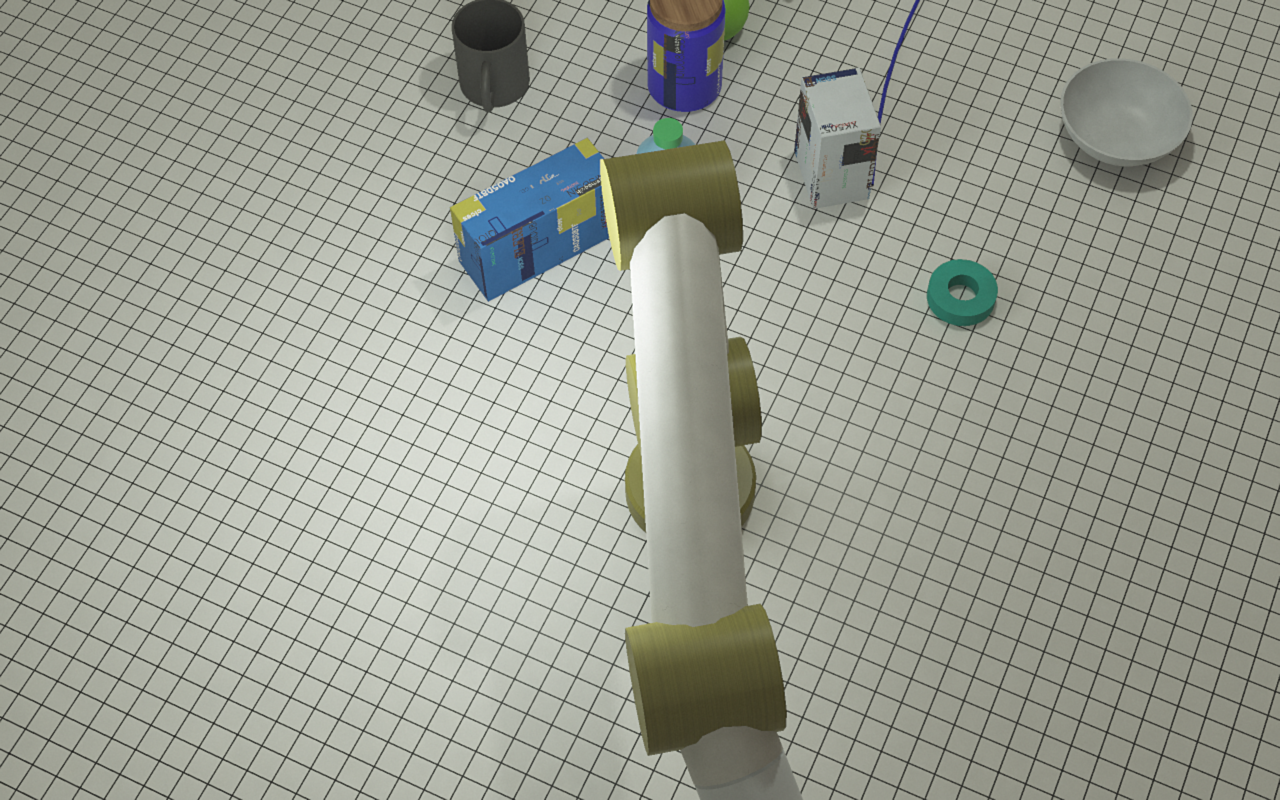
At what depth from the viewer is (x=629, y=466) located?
1736 millimetres

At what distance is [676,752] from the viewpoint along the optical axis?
64.00 inches

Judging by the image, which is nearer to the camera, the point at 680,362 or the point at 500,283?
the point at 680,362

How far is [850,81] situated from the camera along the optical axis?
73.43 inches

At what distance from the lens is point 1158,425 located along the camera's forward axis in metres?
1.794

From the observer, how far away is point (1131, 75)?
6.507ft

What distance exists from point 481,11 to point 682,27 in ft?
0.801

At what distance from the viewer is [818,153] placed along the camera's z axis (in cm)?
185.7

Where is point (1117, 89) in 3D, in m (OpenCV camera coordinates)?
(0.529, -0.344, 1.992)

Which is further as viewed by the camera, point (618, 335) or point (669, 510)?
point (618, 335)

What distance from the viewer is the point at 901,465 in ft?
5.819

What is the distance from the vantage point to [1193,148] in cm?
197.1

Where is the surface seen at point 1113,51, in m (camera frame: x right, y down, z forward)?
(0.538, -0.396, 2.043)

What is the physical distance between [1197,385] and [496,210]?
73.0 cm

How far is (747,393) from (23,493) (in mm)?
735

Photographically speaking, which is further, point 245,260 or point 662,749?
point 245,260

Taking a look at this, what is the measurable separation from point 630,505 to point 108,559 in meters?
0.505
